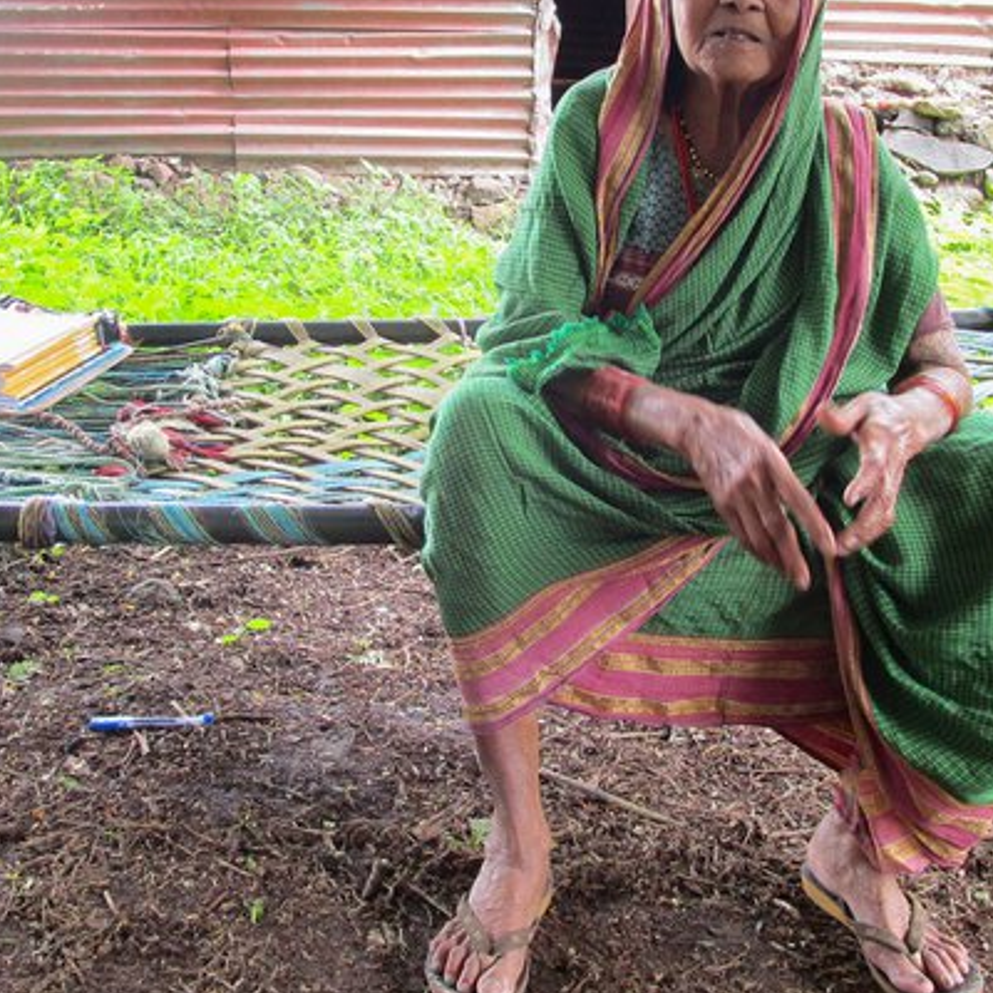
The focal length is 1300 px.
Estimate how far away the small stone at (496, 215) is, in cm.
653.9
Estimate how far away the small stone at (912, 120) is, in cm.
669.5
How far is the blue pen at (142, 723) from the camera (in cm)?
254.1
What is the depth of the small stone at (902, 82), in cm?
667.2
